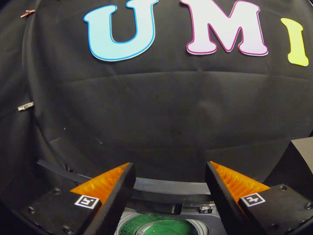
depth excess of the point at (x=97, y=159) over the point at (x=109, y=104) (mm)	164
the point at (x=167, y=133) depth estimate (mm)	600
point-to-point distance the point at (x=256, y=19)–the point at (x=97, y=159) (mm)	1112
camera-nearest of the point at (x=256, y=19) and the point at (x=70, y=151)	point at (x=256, y=19)
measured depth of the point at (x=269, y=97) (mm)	478
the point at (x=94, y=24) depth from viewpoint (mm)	424
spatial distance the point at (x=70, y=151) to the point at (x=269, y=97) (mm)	1112
